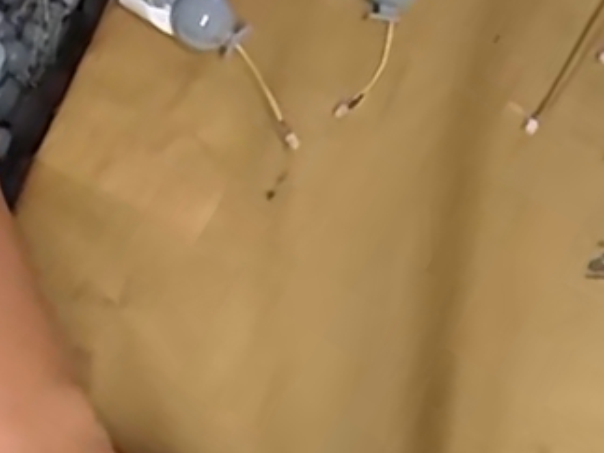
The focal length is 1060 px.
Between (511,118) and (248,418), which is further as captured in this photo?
(511,118)

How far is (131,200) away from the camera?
40.2 cm

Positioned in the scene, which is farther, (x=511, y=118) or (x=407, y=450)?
(x=511, y=118)

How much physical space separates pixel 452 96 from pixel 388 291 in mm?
85

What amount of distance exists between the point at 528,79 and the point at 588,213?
0.060m

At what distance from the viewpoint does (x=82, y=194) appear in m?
0.404

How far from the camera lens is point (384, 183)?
1.329 feet

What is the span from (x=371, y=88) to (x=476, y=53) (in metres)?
0.044

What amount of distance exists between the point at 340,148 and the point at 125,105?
0.288ft

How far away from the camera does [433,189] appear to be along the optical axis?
40.6 centimetres

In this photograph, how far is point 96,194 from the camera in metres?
0.404

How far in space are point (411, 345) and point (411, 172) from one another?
0.069m

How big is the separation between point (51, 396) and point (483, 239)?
17.8 centimetres

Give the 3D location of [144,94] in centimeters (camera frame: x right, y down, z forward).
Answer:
(-6.3, -5.3, 42.4)

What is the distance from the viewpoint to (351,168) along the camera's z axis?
1.334ft

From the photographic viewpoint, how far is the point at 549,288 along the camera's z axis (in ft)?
1.294

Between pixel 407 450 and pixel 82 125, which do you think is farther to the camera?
pixel 82 125

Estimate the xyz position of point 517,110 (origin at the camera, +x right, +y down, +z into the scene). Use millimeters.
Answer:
(83, -44, 415)

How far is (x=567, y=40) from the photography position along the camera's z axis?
43.5 cm

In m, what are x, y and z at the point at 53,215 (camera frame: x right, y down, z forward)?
(-0.095, -0.004, 0.399)

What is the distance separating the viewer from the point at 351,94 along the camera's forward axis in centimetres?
42.2
